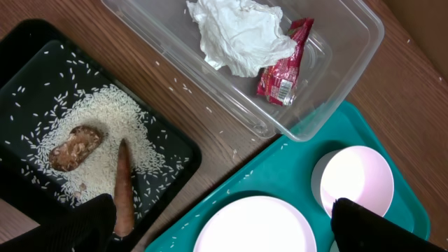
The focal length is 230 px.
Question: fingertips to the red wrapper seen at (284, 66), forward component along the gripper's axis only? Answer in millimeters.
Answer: 265 millimeters

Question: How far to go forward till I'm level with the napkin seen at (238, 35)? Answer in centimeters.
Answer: 25.2 centimeters

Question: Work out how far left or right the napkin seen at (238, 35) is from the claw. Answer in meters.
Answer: Right: 0.018 meters

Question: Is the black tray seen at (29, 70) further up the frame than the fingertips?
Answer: Yes

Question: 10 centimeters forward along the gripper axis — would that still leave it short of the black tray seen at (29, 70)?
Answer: Yes

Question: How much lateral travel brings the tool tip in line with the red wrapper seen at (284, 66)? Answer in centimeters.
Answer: Right: 8.7 centimeters

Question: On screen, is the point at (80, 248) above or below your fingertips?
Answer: Below

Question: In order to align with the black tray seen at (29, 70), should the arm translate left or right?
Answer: Left

